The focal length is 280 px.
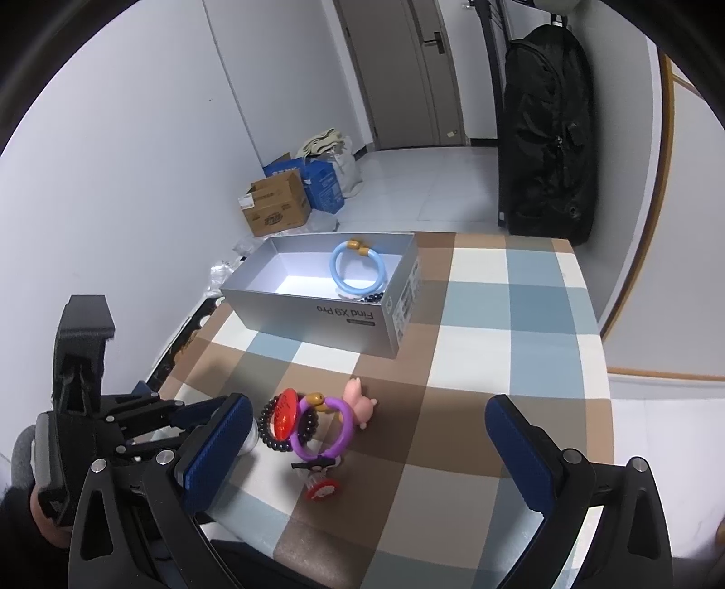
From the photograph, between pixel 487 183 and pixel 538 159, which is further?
pixel 487 183

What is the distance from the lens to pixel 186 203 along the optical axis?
0.88 metres

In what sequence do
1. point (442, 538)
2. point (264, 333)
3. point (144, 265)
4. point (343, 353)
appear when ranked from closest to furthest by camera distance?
point (442, 538) < point (343, 353) < point (264, 333) < point (144, 265)

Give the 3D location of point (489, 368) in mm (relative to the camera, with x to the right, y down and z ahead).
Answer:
(92, 41, 201)

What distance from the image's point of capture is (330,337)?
0.795ft

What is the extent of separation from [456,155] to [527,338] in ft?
6.99

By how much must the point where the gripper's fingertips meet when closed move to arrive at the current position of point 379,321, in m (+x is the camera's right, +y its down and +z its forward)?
(0.005, -0.032, 0.071)

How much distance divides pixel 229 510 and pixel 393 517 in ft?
0.41

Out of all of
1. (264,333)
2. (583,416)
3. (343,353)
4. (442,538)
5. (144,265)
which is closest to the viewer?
(442,538)

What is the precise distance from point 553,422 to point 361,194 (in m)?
1.63

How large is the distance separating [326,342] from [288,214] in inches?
40.20

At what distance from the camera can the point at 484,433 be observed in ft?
0.55

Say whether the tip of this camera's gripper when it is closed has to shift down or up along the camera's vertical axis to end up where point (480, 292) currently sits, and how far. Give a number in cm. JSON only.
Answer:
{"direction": "up", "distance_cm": 5.8}

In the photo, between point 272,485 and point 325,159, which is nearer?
point 272,485

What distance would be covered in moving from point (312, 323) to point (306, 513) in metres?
0.15

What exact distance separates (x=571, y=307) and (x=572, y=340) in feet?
0.14

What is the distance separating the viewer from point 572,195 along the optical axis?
332 millimetres

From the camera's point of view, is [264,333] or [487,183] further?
[487,183]

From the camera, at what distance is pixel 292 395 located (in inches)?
7.70

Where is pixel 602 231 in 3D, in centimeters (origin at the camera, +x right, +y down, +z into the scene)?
(39.2, -14.2, 33.6)

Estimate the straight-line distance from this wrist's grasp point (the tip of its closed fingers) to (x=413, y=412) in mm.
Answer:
78

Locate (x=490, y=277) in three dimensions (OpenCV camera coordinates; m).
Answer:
(0.125, -0.039, 0.270)

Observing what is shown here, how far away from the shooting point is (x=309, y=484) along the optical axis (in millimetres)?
152

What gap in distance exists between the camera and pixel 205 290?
40.96 inches

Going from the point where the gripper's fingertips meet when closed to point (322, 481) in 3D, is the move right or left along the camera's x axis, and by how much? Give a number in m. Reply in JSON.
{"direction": "left", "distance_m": 0.031}

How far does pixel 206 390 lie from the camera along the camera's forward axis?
24.7cm

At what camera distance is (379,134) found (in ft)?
7.13
